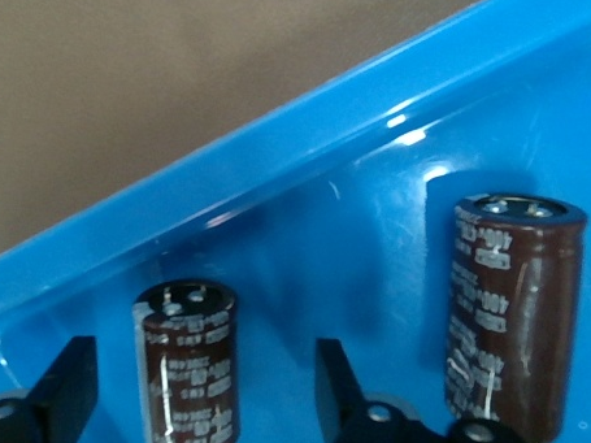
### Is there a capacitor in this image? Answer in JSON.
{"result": true}

